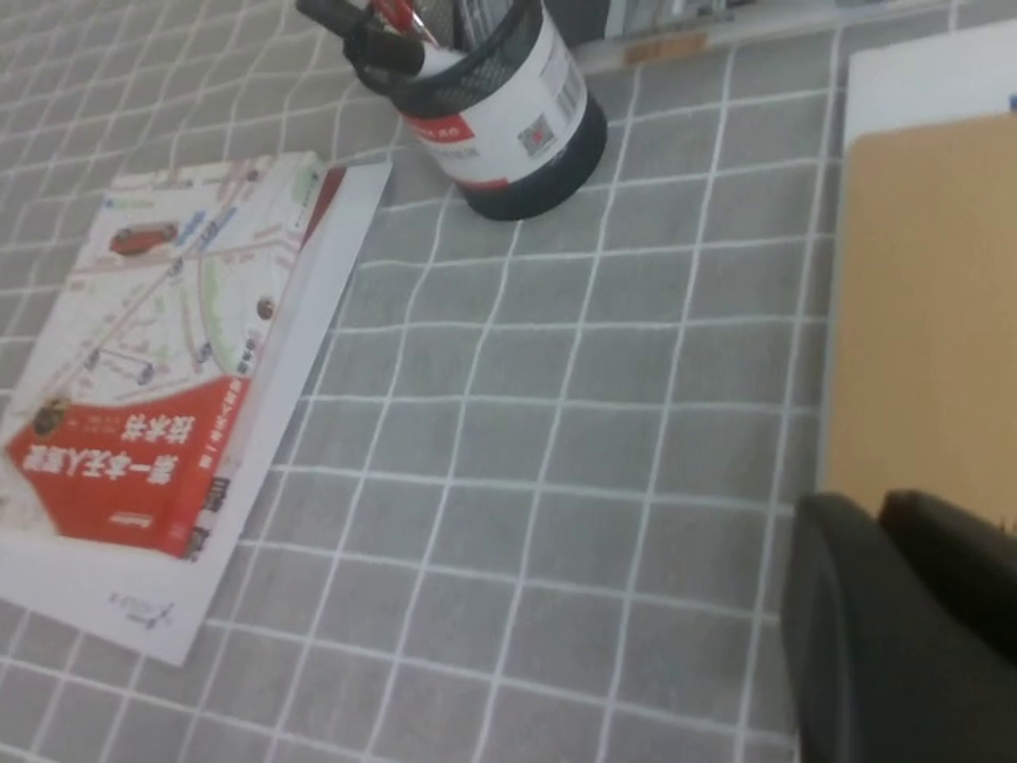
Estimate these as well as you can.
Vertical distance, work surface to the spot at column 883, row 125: 20 mm
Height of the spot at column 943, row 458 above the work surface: 26 mm
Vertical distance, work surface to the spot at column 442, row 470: 0 mm
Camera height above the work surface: 340 mm
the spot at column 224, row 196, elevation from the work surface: 17 mm
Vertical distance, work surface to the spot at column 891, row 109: 18 mm
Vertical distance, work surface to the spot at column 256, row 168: 18 mm
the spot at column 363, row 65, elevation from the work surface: 101 mm
